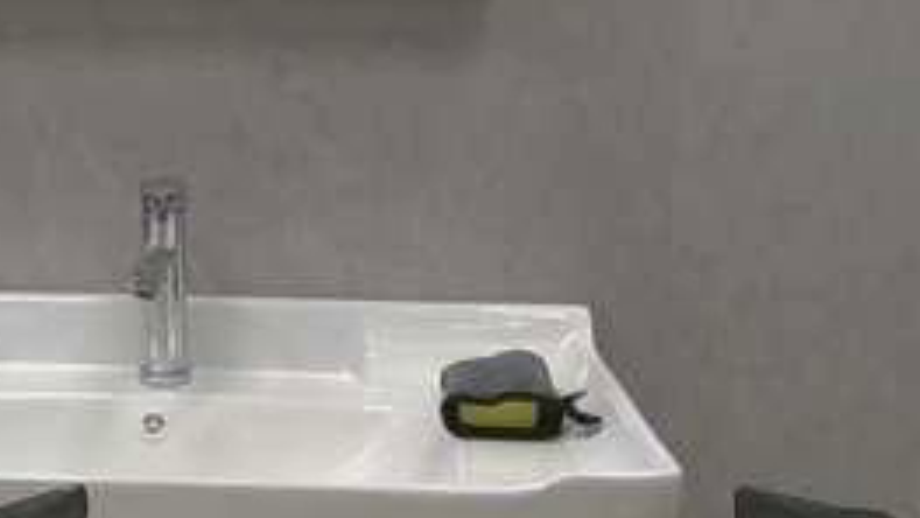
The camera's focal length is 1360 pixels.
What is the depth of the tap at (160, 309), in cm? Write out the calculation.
Real span ≈ 19.3 cm
Edges: (158, 180), (162, 386)
Apparent span = sqrt((162 - 158)^2 + (386 - 180)^2) = 206 px
Depth = focal length * real span / apparent span = 1360 * 19.3 / 206 = 127.4 cm
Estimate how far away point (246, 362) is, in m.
1.305
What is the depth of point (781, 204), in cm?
131.1
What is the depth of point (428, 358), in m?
1.276
